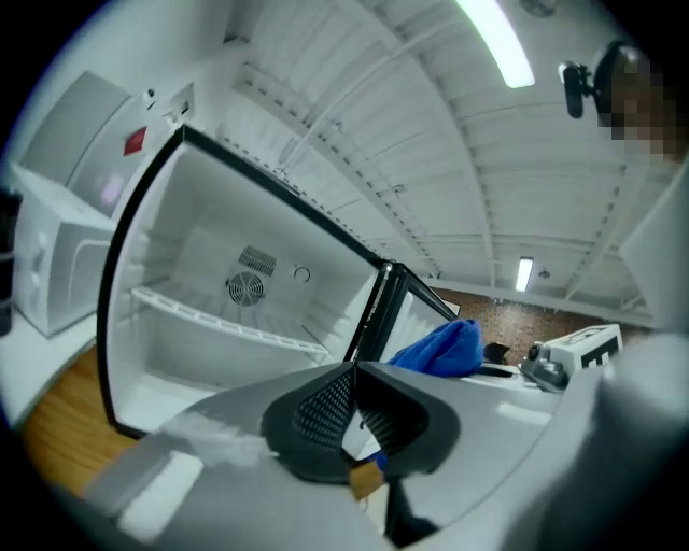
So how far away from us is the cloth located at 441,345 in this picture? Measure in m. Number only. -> 0.13
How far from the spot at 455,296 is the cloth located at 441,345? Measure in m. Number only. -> 4.21
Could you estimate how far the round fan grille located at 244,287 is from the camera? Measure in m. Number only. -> 0.35
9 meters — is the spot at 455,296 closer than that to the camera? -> yes
